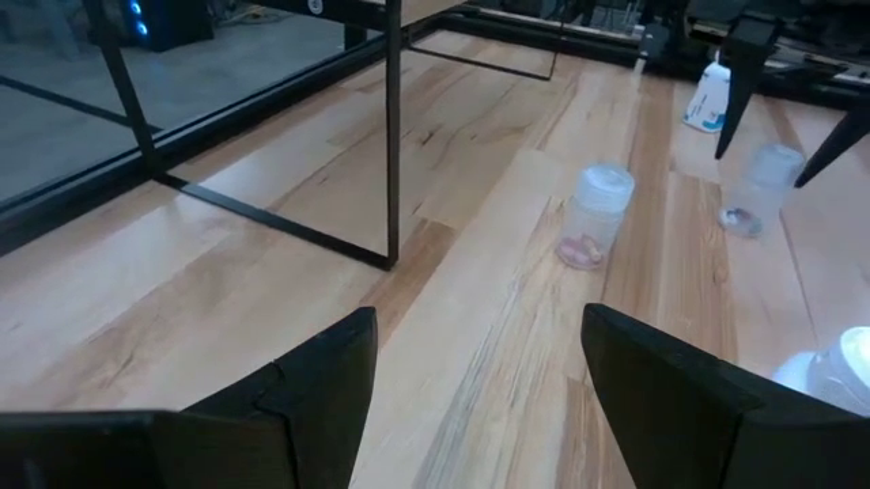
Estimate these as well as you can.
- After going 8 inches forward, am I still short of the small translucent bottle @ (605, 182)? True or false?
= False
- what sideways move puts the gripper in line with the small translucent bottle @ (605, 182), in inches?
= right: 3
